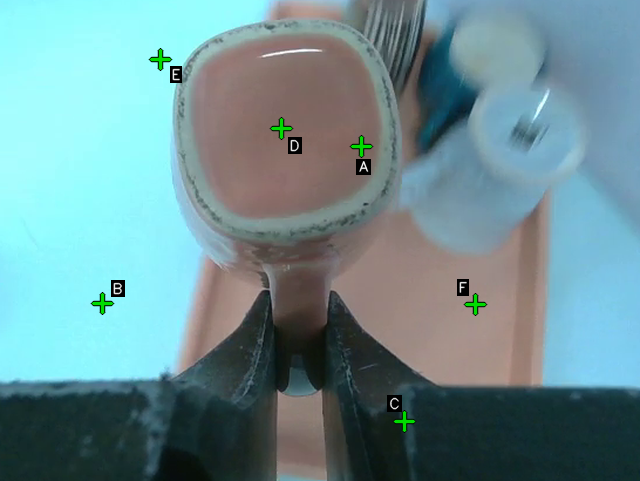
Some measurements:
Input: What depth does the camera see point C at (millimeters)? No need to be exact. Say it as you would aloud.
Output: thirty-five millimetres
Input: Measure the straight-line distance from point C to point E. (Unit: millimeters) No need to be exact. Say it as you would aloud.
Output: three hundred ninety-three millimetres
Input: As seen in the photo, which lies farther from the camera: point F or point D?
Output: point F
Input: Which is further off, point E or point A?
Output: point E
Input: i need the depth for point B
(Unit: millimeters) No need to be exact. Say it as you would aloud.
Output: three hundred ten millimetres
